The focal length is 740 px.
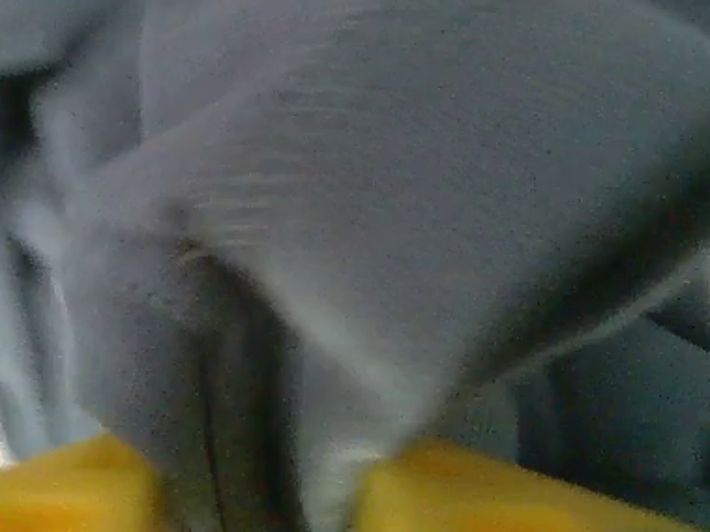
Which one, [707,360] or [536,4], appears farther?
[707,360]

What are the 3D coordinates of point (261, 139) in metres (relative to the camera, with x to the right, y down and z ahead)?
(-0.010, -0.013, 0.077)

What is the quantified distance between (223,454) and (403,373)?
23 mm

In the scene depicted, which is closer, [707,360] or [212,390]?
[212,390]

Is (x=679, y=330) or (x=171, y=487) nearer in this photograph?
(x=171, y=487)

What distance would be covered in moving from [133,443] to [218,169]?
1.19 inches

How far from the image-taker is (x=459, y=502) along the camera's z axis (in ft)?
0.25

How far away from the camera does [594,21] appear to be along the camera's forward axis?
8.1cm

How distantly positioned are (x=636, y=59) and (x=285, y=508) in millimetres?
64

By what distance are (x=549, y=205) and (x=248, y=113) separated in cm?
3.3

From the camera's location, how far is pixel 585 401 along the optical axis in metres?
0.17

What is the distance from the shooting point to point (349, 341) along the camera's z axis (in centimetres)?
7.4

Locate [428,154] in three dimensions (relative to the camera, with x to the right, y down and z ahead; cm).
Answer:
(0.7, -1.2, 7.7)

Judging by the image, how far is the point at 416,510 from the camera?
0.241 feet

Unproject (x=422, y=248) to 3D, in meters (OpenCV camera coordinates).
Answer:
(0.006, -0.002, 0.075)

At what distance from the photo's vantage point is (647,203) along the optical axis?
8.2cm

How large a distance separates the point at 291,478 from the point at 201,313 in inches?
0.92

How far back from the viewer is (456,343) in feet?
0.24

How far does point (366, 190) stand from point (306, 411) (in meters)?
0.03

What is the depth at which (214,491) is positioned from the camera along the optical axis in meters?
0.08

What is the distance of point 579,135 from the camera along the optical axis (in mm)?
77
